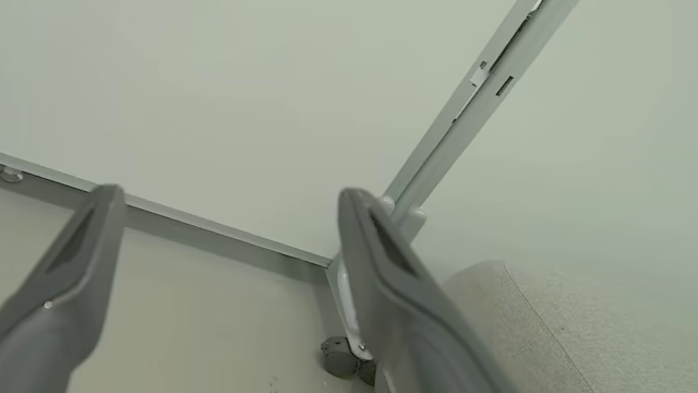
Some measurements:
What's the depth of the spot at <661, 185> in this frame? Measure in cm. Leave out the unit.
108.1
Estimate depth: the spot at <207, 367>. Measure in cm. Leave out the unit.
74.3
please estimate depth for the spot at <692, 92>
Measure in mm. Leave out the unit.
979
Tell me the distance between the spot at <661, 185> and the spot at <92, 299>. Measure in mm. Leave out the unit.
1157
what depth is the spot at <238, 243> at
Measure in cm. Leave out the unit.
101.8
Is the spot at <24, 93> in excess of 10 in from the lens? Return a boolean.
True
